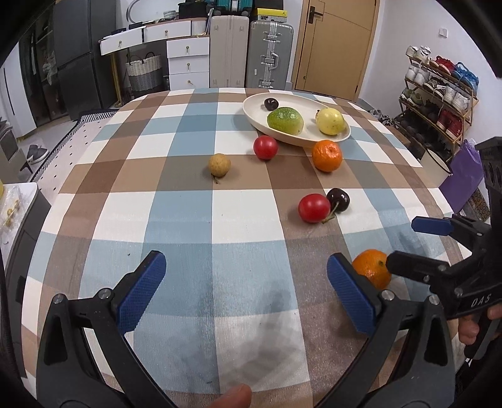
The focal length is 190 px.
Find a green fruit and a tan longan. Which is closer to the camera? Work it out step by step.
Green fruit: pixel (285, 121), depth: about 24.7 cm
Tan longan: pixel (220, 165), depth: about 20.5 cm
Depths: 20.5 < 24.7
Closer to the camera: tan longan
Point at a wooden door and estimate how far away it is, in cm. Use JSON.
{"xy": [333, 44], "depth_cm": 146.0}
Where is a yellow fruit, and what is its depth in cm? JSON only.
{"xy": [330, 121], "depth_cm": 27.6}
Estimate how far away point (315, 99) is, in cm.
44.7
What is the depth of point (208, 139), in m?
0.272
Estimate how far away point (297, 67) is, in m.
1.710
